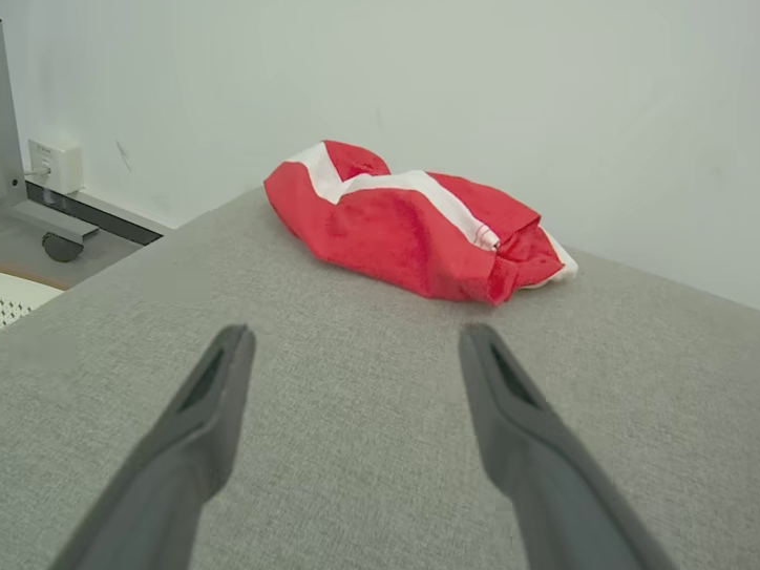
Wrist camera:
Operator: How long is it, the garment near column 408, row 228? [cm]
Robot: Around 24.7 centimetres, longest side.
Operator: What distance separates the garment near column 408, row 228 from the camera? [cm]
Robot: 34.8 centimetres, roughly.
